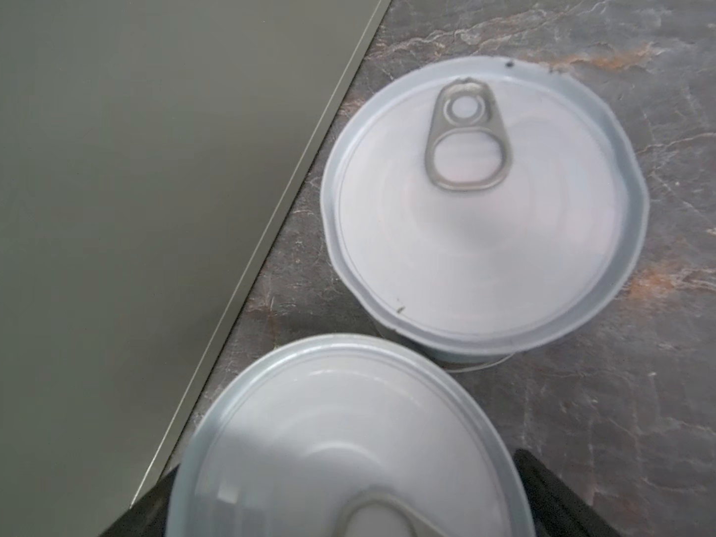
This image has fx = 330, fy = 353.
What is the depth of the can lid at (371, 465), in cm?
7.0
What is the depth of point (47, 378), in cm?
8.3
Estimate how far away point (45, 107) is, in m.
0.068
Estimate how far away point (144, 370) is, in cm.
11.1
